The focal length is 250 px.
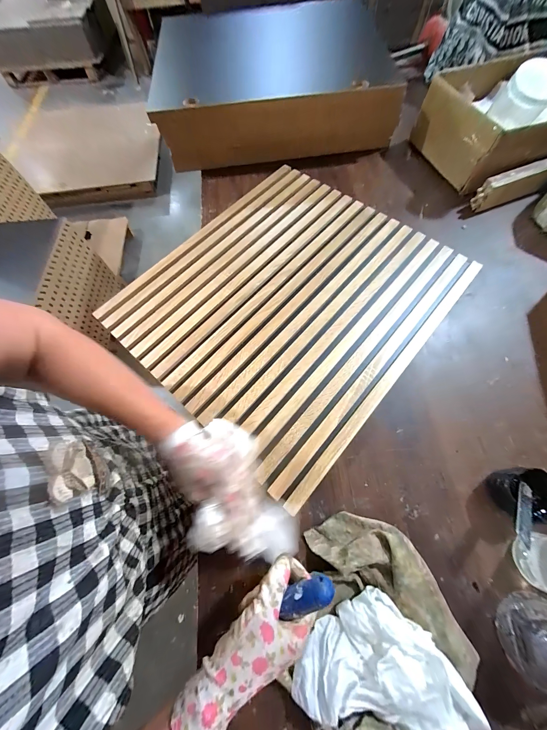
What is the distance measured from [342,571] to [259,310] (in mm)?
405

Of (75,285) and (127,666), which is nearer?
(127,666)

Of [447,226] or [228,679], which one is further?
[447,226]

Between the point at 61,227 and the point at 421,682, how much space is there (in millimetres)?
1624

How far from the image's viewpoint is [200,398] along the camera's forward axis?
0.41 metres

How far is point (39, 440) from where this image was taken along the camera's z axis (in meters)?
0.19

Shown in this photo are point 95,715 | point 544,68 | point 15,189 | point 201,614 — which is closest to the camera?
point 95,715

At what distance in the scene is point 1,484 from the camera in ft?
0.49

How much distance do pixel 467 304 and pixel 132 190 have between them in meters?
2.09

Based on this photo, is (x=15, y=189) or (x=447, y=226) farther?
(x=15, y=189)

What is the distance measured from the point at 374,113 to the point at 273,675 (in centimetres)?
92.1

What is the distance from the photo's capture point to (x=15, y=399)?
19.3cm

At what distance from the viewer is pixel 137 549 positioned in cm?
24.7

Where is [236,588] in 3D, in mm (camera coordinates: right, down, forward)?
(-50, 298, 327)

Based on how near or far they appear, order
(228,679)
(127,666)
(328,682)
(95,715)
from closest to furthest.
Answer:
(95,715) → (127,666) → (228,679) → (328,682)

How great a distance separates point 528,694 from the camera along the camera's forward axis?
285mm

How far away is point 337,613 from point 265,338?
0.39 meters

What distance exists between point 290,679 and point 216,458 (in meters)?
0.26

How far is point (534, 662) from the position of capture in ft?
0.87

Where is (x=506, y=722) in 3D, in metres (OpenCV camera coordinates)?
(0.258, 0.394, 0.271)

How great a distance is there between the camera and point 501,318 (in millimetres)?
445

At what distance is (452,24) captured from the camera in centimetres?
58.4

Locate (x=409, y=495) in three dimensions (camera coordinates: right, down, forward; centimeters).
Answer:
(19.9, 19.0, 35.9)
